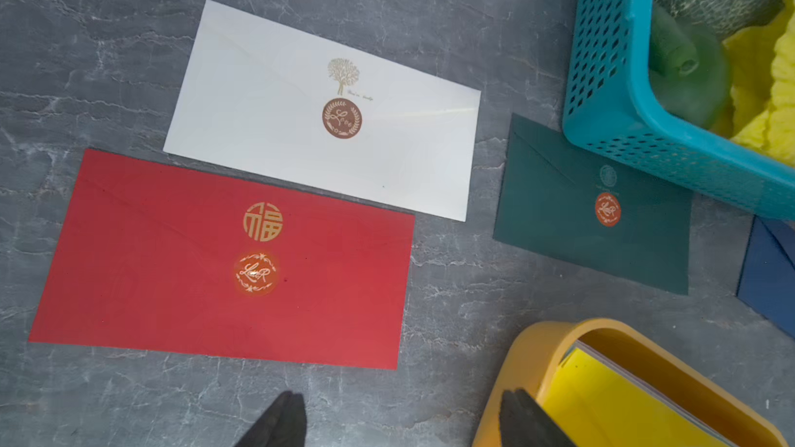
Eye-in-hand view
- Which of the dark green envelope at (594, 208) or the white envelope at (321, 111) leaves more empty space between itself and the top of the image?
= the dark green envelope
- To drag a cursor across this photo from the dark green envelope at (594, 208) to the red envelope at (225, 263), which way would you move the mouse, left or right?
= left
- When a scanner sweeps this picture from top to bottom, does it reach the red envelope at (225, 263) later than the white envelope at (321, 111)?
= yes
